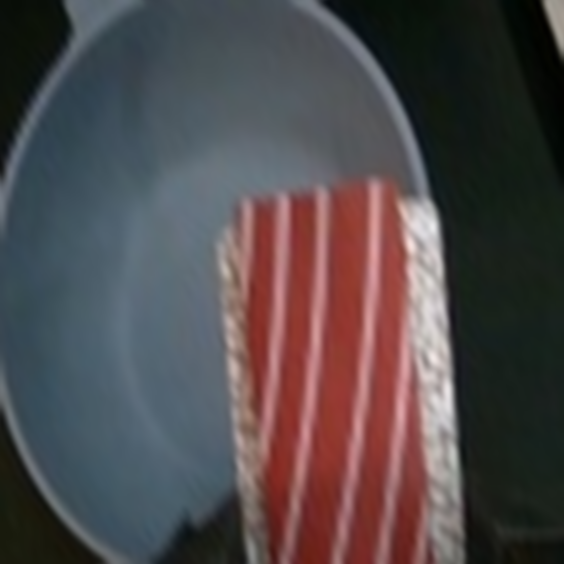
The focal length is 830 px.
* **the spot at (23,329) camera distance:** 248 mm
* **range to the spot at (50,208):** 256 mm
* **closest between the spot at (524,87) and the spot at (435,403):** The spot at (435,403)
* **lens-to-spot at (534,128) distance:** 252 mm
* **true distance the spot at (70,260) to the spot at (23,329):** 23 mm
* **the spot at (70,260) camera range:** 261 mm
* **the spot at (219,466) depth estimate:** 249 mm
